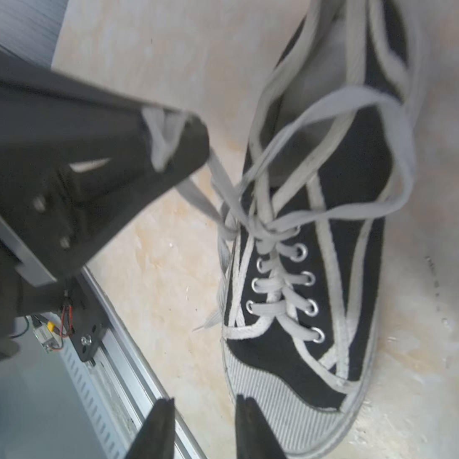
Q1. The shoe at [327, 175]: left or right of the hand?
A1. Right.

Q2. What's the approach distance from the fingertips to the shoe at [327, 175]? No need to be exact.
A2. 6 cm.

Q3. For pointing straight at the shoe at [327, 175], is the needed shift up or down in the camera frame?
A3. Up.

